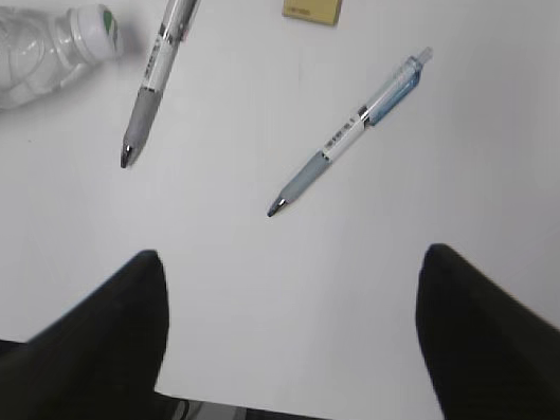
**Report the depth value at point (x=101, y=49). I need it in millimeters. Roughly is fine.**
288 millimetres from the camera.

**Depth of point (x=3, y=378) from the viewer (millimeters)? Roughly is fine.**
That's 75 millimetres.

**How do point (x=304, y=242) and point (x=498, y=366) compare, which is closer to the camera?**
Point (x=498, y=366) is in front.

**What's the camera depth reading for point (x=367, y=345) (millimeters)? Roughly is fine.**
Approximately 360 millimetres.

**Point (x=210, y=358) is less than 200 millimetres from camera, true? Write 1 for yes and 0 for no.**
0

